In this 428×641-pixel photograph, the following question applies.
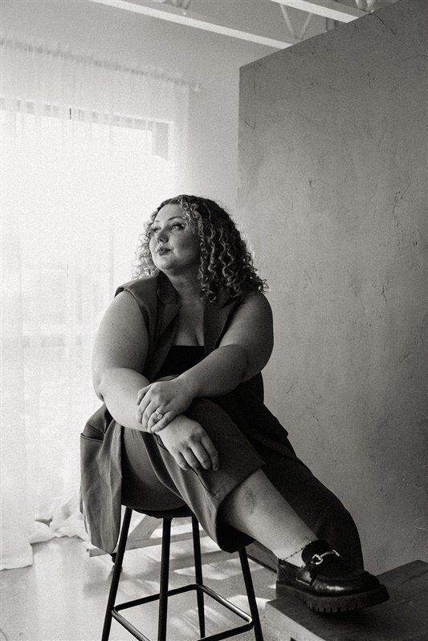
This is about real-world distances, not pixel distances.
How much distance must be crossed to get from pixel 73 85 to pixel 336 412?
2064 mm

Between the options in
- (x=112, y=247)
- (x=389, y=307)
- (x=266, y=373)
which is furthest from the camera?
(x=112, y=247)

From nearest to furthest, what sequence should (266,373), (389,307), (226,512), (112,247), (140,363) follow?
(226,512)
(140,363)
(389,307)
(266,373)
(112,247)

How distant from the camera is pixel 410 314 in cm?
239

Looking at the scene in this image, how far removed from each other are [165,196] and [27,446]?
4.91 ft

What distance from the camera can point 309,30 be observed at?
14.1ft

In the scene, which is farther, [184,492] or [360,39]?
[360,39]

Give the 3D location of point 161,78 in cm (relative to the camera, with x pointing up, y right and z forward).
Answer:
(130, -28, 377)

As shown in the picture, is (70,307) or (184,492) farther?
(70,307)

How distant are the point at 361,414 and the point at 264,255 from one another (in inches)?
32.2

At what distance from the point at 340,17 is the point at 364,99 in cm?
112

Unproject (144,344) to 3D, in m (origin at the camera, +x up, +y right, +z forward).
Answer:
(-0.07, -0.20, 2.05)

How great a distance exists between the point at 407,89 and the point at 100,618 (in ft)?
7.11

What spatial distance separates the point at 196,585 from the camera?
2236 mm

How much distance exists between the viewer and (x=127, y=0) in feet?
10.3

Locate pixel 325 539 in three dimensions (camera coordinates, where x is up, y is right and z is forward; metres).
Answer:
(-0.61, 0.31, 1.96)

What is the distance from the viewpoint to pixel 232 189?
13.6 ft

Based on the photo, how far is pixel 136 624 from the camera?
2.52 m

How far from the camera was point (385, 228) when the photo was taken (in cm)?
246

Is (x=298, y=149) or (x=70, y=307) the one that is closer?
(x=298, y=149)

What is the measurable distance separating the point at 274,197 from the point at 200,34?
5.16ft

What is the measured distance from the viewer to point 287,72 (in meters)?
2.86

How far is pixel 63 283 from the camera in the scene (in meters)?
3.54
